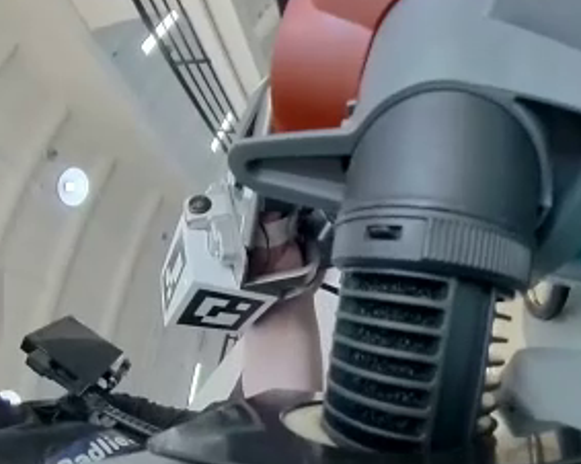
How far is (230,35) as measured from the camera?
10.796 feet

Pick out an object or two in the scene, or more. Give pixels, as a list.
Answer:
- inlet (407, 333)

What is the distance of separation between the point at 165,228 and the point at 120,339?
102.36 inches

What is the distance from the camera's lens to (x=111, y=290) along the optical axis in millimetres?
6463

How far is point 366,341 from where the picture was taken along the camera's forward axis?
0.099 metres

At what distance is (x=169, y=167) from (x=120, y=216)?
1.437 m

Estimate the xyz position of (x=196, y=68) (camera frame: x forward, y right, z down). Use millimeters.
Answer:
(4140, -1318, -2122)

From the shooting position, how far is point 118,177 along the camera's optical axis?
6.384 m

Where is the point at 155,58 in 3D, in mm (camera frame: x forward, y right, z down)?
(5716, -2628, -3164)

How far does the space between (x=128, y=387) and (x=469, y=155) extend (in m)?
8.439

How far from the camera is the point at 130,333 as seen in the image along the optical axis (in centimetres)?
686.0

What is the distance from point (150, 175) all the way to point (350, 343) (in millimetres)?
7256

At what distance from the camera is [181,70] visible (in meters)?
4.230

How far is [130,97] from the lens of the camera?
5.061 meters

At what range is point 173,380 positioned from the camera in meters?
7.869
